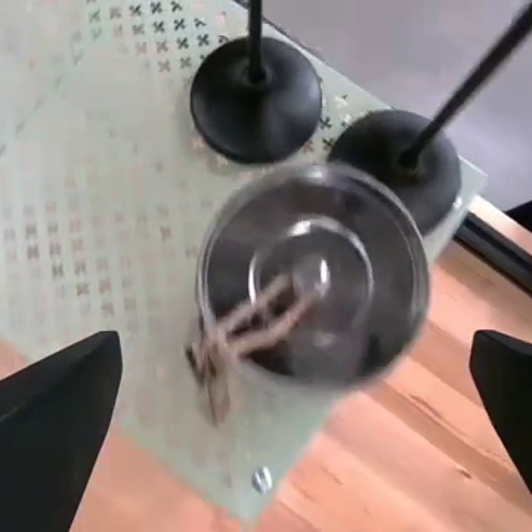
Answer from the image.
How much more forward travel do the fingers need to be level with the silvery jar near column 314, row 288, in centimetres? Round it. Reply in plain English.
In the gripper's forward direction, the gap from the tips to the silvery jar near column 314, row 288 measures 5 centimetres.
